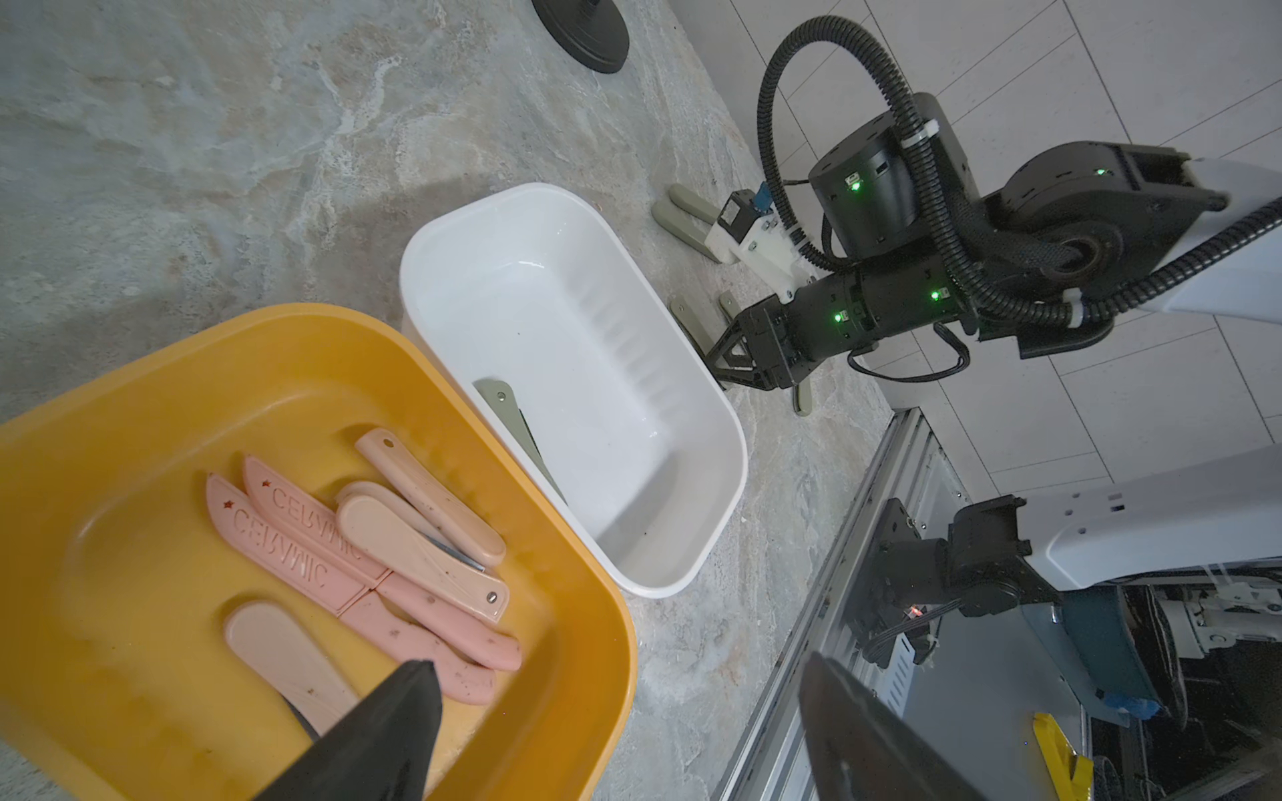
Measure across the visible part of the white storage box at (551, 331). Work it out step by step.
Actual size ≈ 24.3 cm
Endpoints: (450, 212), (720, 530)
Size in pixels = √((720 − 450)² + (530 − 212)²) = 417 px
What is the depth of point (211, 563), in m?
0.196
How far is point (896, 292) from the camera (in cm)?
28.6
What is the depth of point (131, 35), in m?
0.237
